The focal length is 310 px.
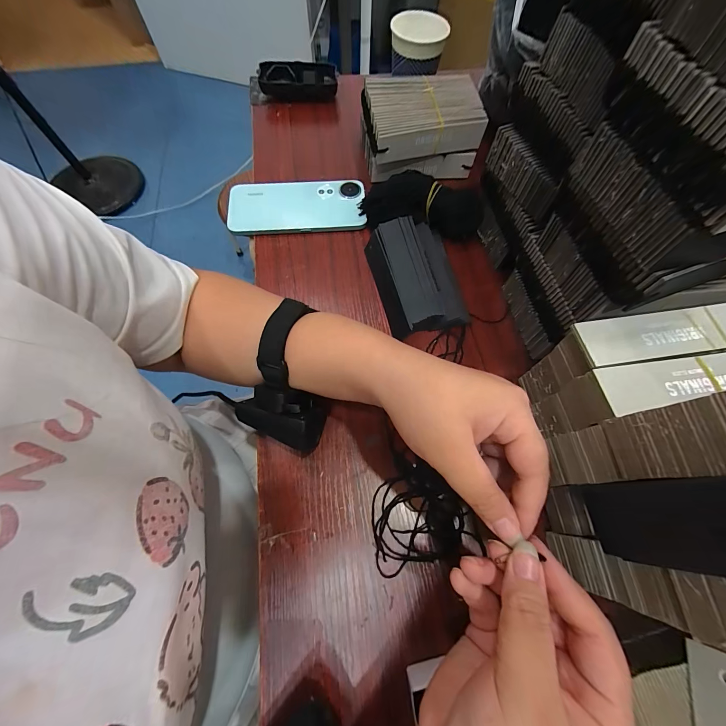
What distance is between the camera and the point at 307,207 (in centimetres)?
37.6

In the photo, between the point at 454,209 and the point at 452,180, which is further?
the point at 452,180

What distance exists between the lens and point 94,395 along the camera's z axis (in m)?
0.154

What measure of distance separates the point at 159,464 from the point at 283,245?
0.894 feet

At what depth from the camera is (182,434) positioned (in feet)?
0.664

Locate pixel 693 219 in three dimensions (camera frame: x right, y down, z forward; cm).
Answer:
(16.2, -7.0, 15.4)

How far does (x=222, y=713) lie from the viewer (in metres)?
0.250

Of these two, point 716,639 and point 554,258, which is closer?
point 716,639

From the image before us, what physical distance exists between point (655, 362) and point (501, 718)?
8.13 inches

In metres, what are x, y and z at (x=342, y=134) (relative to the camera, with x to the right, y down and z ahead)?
(-0.039, -0.435, 0.598)

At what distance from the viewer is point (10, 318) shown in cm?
13.3

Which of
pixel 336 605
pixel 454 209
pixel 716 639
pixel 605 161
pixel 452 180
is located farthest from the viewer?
pixel 452 180

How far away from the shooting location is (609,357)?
19.8 centimetres

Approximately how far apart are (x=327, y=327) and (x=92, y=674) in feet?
0.641

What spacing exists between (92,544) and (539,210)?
1.240 ft

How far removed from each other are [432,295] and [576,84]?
7.23 inches

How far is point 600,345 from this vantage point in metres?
0.201

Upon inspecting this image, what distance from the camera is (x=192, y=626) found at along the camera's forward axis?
17.0cm

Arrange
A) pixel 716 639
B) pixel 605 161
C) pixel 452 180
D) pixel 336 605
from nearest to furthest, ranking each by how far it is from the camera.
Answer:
pixel 716 639, pixel 605 161, pixel 336 605, pixel 452 180

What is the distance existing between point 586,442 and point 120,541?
260 mm

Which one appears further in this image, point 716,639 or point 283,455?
point 283,455

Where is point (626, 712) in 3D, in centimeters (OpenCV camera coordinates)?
(11.1, 14.7, 13.2)

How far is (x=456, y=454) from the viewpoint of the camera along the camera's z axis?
166mm
